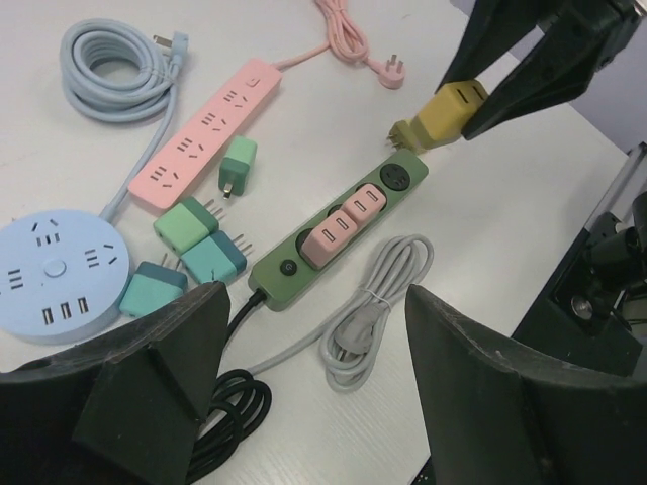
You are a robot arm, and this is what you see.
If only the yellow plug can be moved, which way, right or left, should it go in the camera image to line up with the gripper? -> Left.
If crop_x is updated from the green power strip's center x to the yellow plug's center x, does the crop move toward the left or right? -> Right.
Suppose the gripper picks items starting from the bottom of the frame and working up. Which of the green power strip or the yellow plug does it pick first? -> The green power strip.
